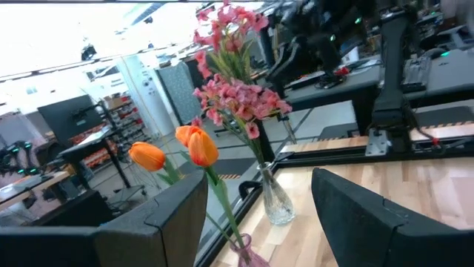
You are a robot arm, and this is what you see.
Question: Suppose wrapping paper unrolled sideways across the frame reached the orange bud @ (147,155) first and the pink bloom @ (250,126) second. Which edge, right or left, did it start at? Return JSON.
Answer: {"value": "left"}

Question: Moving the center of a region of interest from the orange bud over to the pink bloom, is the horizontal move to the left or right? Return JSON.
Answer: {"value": "right"}

